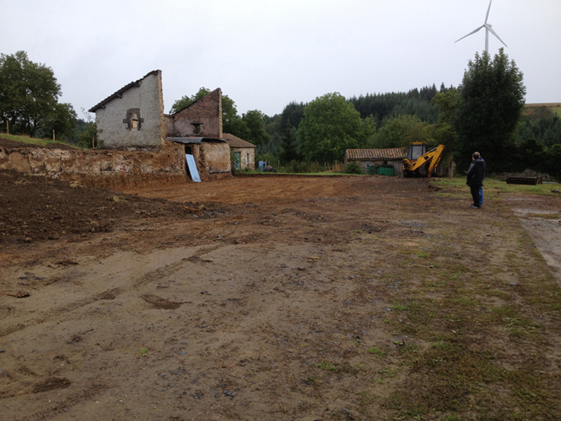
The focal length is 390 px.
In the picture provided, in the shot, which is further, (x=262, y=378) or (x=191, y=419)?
(x=262, y=378)

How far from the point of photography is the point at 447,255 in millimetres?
6363

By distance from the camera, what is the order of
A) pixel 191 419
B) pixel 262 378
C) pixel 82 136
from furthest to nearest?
pixel 82 136
pixel 262 378
pixel 191 419

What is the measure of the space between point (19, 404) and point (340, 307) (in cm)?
289

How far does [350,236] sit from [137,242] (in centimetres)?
400

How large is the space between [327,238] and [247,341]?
14.0 ft

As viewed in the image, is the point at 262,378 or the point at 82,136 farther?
the point at 82,136

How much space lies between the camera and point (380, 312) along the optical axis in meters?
4.10

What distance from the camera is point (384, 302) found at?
4.34 meters

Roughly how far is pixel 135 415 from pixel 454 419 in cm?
200

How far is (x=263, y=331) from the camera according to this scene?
144 inches

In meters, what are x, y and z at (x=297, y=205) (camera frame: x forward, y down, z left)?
(12.46, -0.16, -0.53)

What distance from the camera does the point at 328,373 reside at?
297 centimetres

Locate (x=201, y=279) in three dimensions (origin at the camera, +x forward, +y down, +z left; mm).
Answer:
(5148, 911, 1039)

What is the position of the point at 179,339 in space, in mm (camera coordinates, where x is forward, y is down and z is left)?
(3500, 1153, 903)

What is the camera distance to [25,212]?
784 centimetres

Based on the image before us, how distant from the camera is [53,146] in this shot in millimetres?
24219

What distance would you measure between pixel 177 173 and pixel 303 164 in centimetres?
1988

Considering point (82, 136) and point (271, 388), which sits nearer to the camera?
point (271, 388)

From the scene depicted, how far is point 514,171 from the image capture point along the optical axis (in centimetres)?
2527

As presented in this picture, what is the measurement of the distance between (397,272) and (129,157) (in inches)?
701

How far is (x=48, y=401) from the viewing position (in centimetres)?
263

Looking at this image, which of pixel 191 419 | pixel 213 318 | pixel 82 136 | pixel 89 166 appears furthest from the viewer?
pixel 82 136
